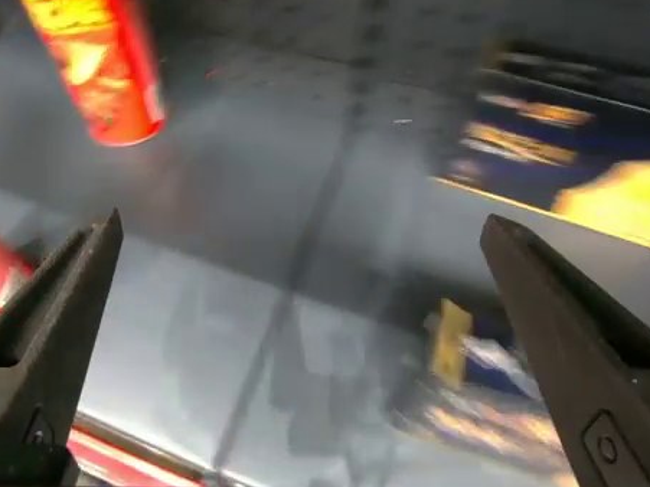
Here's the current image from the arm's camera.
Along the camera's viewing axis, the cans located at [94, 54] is 30.6 centimeters out.
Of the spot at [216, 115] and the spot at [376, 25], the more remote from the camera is the spot at [216, 115].
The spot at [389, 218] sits 38.5 centimeters from the camera.
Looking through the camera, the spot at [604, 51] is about 32.1 centimeters away.
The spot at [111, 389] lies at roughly 29.4 centimeters from the camera.
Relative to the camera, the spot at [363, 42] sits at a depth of 35.1 centimeters.
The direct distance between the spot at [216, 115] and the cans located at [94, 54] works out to 13.6 centimeters.
